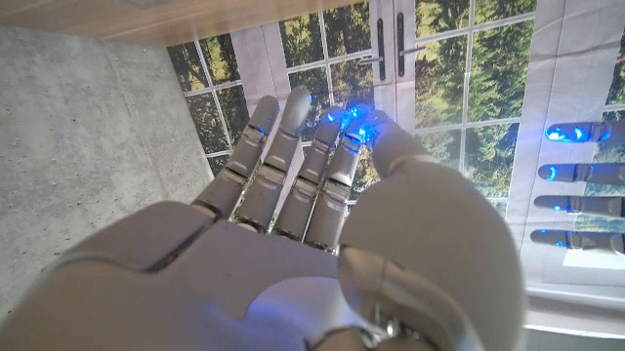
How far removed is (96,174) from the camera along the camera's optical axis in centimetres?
49.0

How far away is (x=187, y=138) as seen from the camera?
0.736 m

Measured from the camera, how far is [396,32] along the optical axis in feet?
1.676

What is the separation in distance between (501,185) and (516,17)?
35.4 cm

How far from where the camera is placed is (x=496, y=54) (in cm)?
48.3

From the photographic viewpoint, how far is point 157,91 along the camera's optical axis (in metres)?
0.634

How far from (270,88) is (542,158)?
0.717 meters

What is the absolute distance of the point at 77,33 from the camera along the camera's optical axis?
448 mm

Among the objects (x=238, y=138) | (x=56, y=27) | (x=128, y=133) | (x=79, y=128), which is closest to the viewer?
(x=56, y=27)

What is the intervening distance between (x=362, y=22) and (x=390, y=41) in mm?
77

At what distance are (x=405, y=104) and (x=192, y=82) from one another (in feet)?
2.109

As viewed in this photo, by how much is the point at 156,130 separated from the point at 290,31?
45.5 centimetres

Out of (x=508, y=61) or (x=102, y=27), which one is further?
(x=508, y=61)

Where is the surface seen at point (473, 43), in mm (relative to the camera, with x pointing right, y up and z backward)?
(349, 288, -486)

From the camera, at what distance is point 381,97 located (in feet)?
1.870

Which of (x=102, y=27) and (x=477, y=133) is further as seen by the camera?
(x=477, y=133)

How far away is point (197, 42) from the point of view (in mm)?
637

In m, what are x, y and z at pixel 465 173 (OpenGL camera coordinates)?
(0.399, 0.025, -0.585)

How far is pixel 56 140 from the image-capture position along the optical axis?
1.411ft

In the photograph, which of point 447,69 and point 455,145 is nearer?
point 447,69

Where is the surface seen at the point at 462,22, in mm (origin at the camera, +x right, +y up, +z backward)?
(319, 325, -478)

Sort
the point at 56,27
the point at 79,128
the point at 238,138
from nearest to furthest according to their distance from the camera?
the point at 56,27 → the point at 79,128 → the point at 238,138

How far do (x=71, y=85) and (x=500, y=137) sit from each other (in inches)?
38.08
